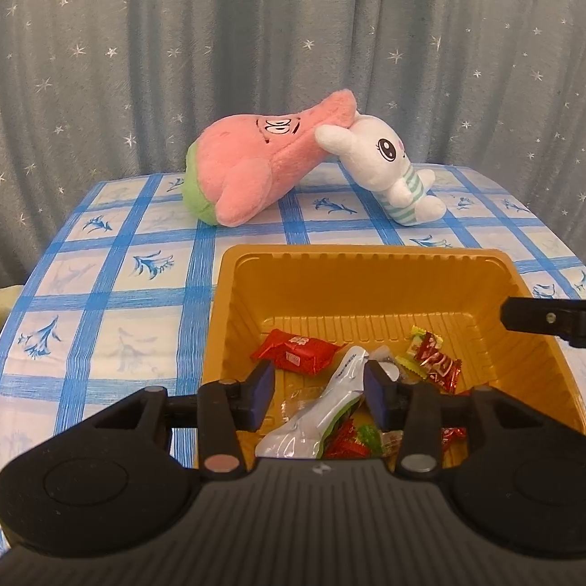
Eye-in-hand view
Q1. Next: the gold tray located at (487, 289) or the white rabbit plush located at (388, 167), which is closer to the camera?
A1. the gold tray

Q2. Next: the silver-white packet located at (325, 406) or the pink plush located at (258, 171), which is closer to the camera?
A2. the silver-white packet

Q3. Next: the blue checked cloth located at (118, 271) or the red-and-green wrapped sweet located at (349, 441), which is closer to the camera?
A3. the red-and-green wrapped sweet

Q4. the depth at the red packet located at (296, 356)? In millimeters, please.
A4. 250mm

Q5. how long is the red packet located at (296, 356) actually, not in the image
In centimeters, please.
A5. 5.7cm

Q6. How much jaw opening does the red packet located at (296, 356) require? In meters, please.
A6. 0.029m

